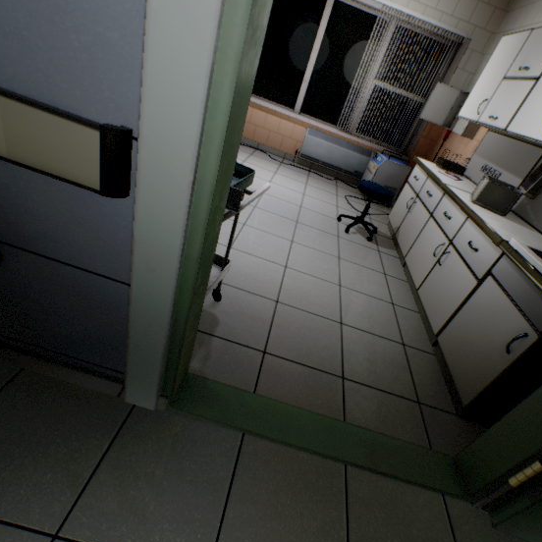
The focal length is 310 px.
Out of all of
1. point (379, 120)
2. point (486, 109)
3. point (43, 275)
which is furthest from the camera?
point (379, 120)

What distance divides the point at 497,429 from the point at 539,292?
72 centimetres

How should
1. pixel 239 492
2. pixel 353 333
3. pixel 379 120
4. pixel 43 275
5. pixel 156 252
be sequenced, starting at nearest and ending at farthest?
pixel 156 252
pixel 43 275
pixel 239 492
pixel 353 333
pixel 379 120

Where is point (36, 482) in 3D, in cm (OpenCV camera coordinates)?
(-80, 73, 112)

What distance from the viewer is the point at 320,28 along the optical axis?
15.4 ft

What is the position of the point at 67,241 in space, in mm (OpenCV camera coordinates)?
(-650, -96, 1047)

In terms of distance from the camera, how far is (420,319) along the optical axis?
8.68ft

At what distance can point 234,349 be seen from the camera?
1827 mm

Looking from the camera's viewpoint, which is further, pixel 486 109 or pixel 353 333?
pixel 486 109

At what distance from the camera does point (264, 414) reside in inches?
59.7

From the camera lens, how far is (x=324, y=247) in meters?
3.22

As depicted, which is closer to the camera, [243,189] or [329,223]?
[243,189]

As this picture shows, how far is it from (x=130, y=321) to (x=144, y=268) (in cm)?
26

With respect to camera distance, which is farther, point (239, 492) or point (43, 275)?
point (239, 492)

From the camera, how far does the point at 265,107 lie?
5264 millimetres

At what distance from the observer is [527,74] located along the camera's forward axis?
2.50 m

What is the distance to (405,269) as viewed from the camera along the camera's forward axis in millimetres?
3310

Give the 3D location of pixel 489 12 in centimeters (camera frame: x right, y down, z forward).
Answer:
(300, -354, 415)

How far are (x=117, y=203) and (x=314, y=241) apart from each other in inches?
99.0

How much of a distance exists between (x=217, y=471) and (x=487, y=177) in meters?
2.90

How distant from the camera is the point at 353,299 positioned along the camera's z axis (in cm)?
259

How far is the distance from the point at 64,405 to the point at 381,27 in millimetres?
5839

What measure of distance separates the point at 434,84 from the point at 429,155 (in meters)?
1.04
